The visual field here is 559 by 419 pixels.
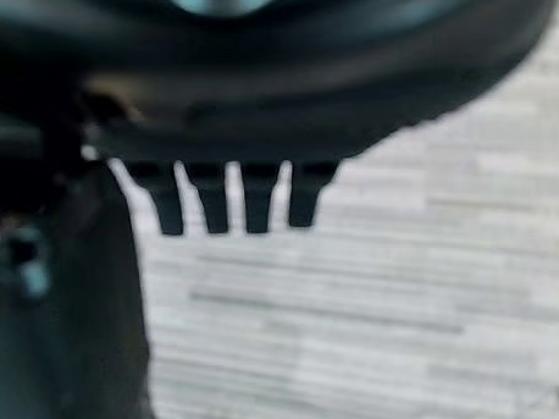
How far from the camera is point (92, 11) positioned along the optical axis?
0.05 meters

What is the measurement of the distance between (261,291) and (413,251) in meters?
0.29

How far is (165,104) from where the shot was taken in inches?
2.53

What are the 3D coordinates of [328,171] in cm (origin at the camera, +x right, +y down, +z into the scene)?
(1.3, -1.0, 10.3)

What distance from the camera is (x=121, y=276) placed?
9.7 centimetres

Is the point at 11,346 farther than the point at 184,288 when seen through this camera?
No

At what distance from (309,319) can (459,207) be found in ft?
1.15

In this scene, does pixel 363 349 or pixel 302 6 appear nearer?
pixel 302 6

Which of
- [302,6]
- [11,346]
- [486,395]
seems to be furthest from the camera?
[486,395]

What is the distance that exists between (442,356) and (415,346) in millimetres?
45

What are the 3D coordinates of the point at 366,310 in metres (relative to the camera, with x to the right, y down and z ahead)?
(0.156, 0.183, 0.660)

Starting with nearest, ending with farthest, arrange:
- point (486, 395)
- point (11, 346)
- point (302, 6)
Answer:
point (302, 6)
point (11, 346)
point (486, 395)

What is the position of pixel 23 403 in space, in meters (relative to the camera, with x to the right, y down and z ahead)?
(-0.060, 0.045, 0.079)

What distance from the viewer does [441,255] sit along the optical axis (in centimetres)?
68.7

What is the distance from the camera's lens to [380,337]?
644mm

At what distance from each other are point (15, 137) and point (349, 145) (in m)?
0.07

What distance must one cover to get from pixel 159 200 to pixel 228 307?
1.936 ft

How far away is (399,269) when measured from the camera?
683 mm

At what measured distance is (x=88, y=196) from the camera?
8.1 centimetres

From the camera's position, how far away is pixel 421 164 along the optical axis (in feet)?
2.47

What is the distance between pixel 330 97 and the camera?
0.07 m

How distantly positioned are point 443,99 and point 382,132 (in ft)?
0.04
